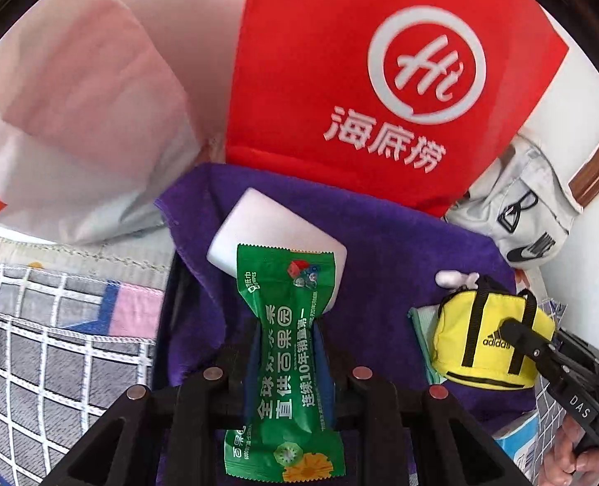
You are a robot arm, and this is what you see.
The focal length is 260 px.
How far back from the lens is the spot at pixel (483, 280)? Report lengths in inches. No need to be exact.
7 inches.
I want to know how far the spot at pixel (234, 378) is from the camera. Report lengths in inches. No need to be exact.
3 inches.
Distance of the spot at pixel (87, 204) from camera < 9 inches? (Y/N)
Y.
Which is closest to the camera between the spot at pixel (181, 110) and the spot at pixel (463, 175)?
The spot at pixel (181, 110).
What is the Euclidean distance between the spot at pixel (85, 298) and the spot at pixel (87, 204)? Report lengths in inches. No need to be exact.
3 inches.
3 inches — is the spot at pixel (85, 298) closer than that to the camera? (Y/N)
N.
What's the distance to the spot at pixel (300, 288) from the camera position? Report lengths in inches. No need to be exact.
5 inches.
